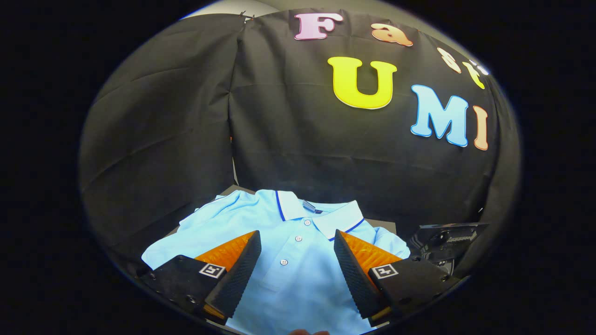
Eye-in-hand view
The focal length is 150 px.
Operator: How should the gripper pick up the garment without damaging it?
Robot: Pinch a fold of the fabric gently, keeping the jaws clear of the buttons, and lift it slowly.
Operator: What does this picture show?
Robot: A fisheye view shows two black and orange gripper fingers over a light blue collared shirt, with colorful letters on a black cloth backdrop behind it.
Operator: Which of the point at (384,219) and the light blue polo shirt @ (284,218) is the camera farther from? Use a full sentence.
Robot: Measured from the camera, the farther of the point at (384,219) and the light blue polo shirt @ (284,218) is the point at (384,219).
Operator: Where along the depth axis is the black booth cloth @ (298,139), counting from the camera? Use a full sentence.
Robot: From where the picture was taken, the black booth cloth @ (298,139) is about 70.6 cm away.
